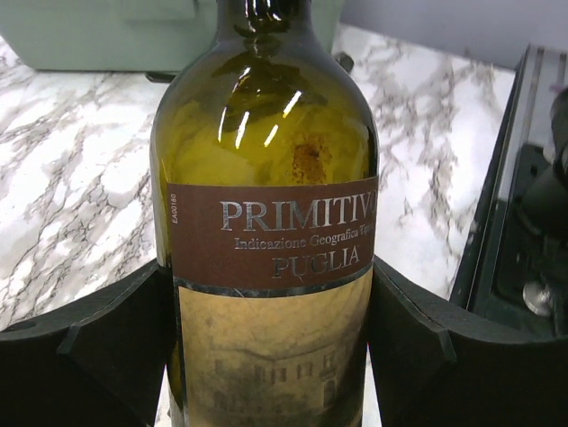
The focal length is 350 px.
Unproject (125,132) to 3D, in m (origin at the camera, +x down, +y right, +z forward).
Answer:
(-0.092, -0.182, 0.404)

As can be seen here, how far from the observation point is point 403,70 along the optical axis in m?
0.48

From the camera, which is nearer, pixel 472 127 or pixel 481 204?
pixel 481 204

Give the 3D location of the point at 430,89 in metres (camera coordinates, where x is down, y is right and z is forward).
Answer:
(-0.160, 0.190, 0.453)

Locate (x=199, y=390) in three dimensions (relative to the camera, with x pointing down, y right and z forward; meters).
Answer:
(0.050, -0.024, 0.100)

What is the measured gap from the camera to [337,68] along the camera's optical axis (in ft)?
0.34

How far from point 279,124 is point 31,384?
7.2 cm

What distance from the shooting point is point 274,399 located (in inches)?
3.77

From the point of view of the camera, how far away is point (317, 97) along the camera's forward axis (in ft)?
0.30

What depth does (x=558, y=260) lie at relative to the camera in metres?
0.31

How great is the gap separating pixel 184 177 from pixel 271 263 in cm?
3.1

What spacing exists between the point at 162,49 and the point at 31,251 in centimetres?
27.0

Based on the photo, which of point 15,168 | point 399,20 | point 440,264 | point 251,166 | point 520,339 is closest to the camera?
point 520,339

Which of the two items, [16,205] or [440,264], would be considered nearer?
[440,264]

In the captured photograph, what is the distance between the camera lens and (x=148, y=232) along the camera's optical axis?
1.078 ft

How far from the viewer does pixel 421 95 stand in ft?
1.47

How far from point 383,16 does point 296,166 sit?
574mm

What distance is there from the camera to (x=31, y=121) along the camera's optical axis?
0.41 meters

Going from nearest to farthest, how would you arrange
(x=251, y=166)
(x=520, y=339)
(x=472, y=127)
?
(x=520, y=339) → (x=251, y=166) → (x=472, y=127)

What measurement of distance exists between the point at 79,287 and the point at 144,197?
10.2 cm

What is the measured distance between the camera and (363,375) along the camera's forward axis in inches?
4.69

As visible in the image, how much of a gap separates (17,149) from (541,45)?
687 mm

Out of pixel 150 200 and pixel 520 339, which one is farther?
pixel 150 200
